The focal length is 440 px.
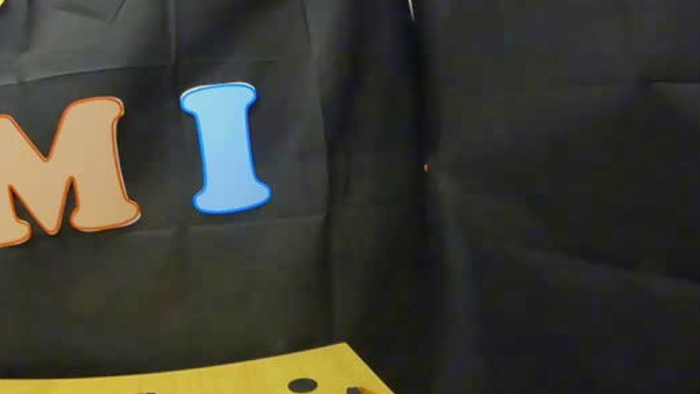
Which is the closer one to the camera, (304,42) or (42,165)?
(42,165)

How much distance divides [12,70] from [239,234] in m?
0.76

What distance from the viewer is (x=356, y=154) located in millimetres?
1227

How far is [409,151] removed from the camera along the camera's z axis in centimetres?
129.7

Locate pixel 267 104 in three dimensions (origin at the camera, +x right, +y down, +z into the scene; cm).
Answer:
(-20.1, -27.2, 111.4)

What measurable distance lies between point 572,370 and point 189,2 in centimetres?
137.3

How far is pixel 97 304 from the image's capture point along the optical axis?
0.94 metres

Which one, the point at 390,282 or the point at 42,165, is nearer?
the point at 42,165

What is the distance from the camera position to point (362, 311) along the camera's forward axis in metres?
1.25

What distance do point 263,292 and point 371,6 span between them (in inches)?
38.10

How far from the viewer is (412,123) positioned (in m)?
1.30

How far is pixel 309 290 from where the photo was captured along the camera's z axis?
117.9 centimetres

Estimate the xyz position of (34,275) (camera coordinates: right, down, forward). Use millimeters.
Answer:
(-757, 209, 871)

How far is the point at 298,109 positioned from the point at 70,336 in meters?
0.90

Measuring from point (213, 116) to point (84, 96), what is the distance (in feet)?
1.08

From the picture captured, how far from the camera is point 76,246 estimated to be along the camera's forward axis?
3.013ft

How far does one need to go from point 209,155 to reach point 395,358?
894 millimetres

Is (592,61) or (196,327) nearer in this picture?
(592,61)

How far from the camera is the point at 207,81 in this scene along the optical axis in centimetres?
103.6

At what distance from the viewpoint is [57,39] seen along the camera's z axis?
87.8cm

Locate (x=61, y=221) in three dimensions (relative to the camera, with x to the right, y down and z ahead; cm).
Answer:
(-68.0, 5.6, 90.3)
